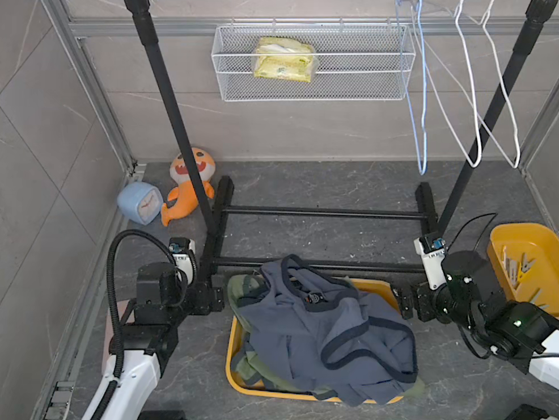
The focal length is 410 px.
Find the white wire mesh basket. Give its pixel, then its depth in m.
(265, 63), 0.882 m
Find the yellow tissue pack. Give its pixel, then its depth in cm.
(276, 57), 87.9 cm
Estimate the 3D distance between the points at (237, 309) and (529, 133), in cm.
95.2
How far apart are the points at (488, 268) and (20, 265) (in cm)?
85.6
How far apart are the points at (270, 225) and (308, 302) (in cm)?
33.6
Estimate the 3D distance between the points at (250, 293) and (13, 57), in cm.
65.8
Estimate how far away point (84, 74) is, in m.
1.011
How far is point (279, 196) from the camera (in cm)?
115.4
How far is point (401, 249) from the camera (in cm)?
104.0
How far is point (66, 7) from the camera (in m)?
0.905
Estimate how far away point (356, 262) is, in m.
1.023
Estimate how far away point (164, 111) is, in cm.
73.6
